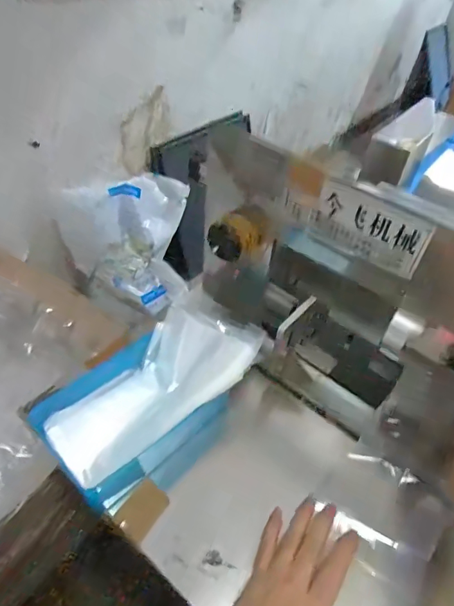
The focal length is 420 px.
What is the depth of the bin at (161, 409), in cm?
50.7
